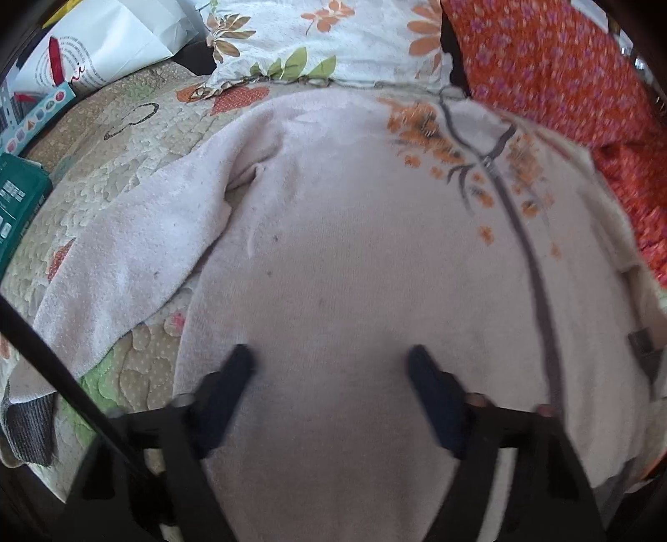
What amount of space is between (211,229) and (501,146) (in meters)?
0.320

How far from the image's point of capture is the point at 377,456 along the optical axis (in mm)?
97

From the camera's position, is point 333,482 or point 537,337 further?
point 537,337

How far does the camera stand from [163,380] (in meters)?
0.106

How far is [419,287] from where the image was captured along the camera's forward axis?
5.53 inches

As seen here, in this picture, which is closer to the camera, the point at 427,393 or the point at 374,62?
the point at 427,393

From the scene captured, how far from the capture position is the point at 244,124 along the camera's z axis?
0.638 ft

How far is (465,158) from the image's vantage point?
21.0cm

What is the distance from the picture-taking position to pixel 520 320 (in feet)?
0.417

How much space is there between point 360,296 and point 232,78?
0.389 m

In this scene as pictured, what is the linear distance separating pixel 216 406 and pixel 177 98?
460mm

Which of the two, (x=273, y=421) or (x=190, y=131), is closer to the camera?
(x=273, y=421)

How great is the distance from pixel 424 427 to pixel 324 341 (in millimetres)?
68

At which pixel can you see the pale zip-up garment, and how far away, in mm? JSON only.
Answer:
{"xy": [354, 259], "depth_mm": 150}

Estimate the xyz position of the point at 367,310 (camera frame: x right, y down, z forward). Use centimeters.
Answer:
(2.0, 1.6, 13.3)

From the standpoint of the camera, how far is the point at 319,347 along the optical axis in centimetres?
12.3

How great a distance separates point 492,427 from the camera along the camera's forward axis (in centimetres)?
5.4

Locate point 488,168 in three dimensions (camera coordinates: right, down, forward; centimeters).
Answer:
(16.1, -11.2, 20.5)
